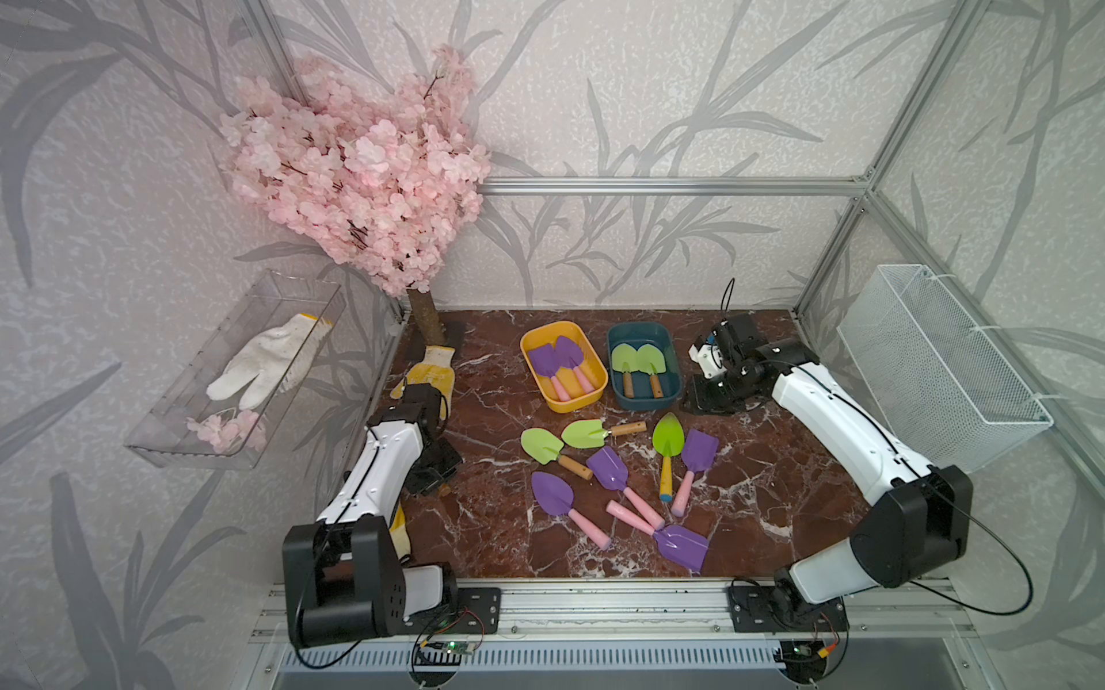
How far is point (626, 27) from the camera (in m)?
0.76
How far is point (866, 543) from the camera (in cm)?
46.5
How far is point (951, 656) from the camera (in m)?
0.71
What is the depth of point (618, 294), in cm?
124.2
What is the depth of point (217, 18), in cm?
66.4
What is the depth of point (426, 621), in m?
0.68
